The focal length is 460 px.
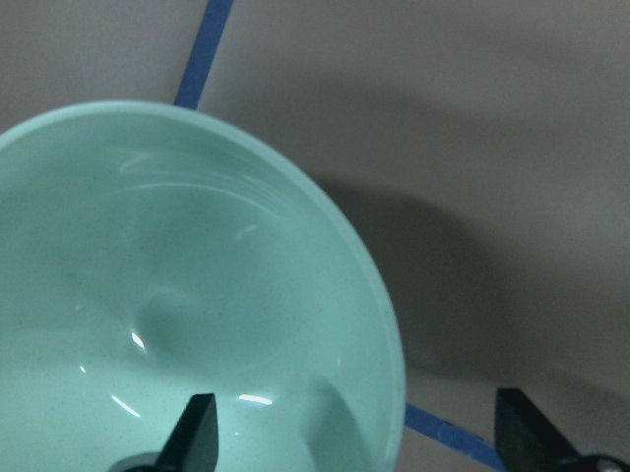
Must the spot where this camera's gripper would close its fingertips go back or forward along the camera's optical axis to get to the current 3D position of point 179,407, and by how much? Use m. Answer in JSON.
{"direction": "forward", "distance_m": 0.028}

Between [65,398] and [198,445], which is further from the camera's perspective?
[65,398]

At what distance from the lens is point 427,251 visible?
175 millimetres

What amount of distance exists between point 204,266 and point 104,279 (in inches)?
1.54

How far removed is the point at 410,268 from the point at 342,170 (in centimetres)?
4.7

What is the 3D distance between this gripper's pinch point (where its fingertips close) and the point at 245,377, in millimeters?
50

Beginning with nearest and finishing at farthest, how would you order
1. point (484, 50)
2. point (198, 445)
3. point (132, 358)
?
1. point (198, 445)
2. point (484, 50)
3. point (132, 358)

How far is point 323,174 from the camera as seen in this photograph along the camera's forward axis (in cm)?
17.8

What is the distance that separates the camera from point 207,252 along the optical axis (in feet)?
0.593

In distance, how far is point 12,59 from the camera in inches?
7.50

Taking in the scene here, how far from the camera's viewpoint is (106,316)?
184mm

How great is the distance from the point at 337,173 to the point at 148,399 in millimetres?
121

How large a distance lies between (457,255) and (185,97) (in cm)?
12.3

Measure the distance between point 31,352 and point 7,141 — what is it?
0.295 feet

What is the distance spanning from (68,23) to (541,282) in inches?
8.41

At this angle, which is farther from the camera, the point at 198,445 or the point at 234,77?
the point at 234,77

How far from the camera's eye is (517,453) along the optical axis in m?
0.129

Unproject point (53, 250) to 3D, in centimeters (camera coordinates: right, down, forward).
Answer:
(-9.7, 0.5, 16.7)

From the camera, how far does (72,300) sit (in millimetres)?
178

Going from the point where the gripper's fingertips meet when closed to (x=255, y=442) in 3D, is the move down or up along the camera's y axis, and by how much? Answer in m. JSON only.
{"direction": "down", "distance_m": 0.023}

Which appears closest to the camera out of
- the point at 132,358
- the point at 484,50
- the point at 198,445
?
the point at 198,445

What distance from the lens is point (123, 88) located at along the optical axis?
185 millimetres

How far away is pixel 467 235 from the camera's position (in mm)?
173

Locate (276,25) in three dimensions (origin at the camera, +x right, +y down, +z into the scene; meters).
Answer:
(-0.016, -0.081, 0.173)

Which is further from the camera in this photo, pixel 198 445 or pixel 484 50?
pixel 484 50

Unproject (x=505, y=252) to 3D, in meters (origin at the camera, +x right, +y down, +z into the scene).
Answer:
(0.071, 0.005, 0.172)

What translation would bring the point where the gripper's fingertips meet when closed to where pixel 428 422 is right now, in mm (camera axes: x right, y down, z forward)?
(33, 18, 25)
